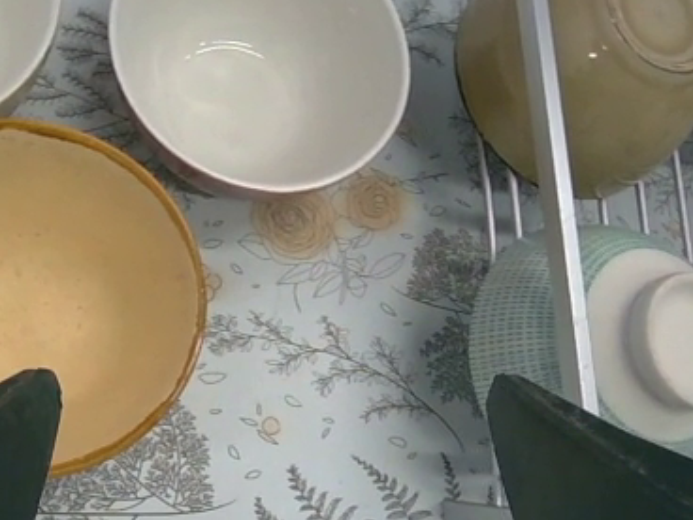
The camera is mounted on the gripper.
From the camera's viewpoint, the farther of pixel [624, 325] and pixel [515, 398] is pixel [624, 325].
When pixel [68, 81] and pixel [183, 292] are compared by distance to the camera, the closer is pixel [183, 292].
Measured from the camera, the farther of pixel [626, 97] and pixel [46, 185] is pixel [626, 97].
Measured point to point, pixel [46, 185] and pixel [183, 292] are 63 mm apart.
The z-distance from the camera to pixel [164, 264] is 253 mm.
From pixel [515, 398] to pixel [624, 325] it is 141 mm.
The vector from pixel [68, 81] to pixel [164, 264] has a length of 109 mm.
